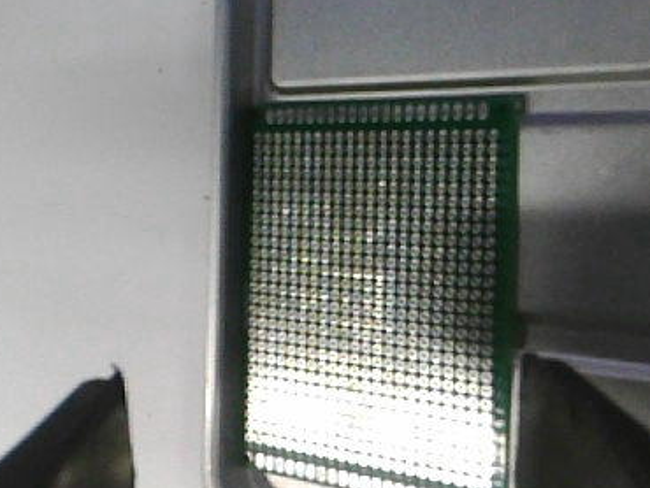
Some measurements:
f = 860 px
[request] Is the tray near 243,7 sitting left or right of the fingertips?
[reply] Left, I think.
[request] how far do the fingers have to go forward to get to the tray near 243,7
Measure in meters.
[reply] Around 0.092m to go.
